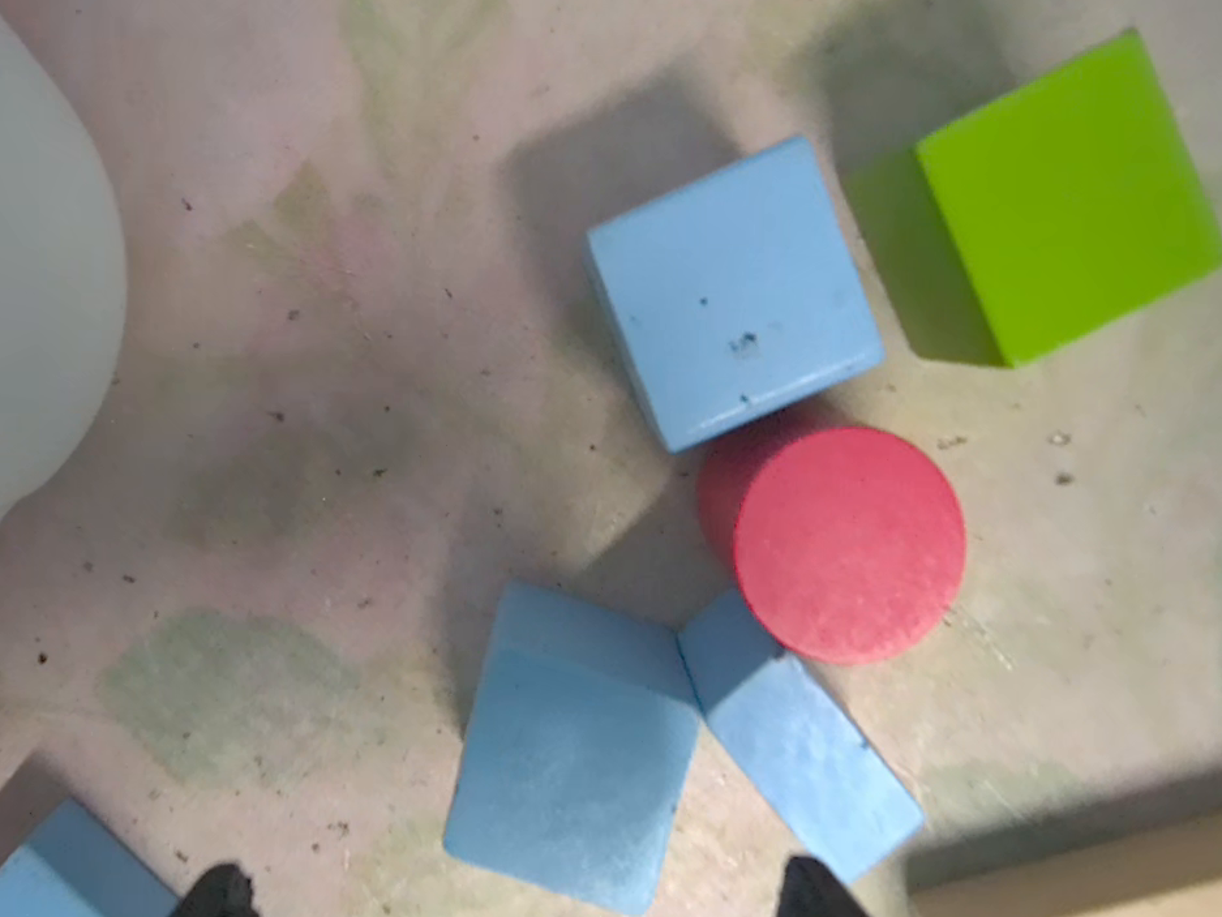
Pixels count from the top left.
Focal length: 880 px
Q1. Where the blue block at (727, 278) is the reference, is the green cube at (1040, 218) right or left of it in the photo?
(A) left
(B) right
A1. (B) right

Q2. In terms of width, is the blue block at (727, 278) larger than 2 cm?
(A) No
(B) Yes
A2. (B) Yes

